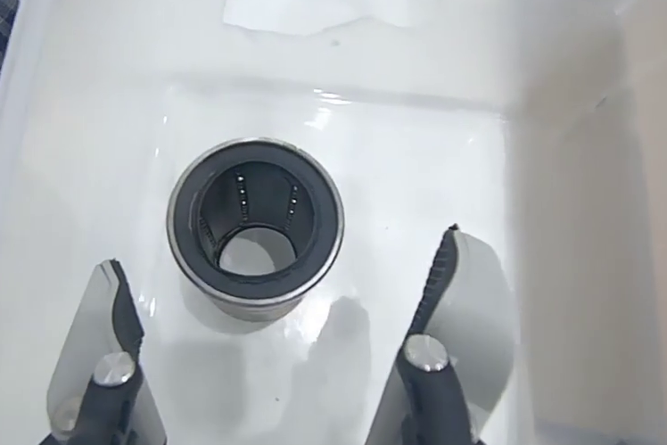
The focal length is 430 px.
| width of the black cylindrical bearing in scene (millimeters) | 50 |
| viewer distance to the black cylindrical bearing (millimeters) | 138 |
